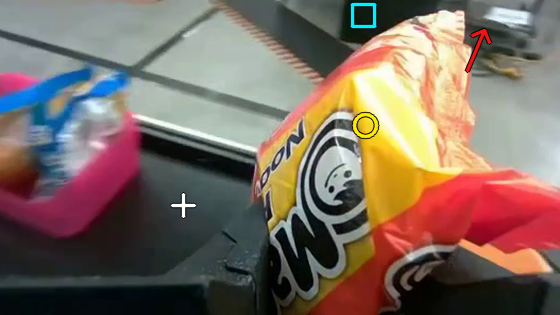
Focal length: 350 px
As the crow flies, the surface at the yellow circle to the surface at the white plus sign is 334 millimetres.
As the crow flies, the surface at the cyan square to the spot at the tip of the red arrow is 1002 millimetres.
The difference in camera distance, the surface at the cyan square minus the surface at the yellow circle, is 2197 millimetres.
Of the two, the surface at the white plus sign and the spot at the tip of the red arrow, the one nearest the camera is the surface at the white plus sign.
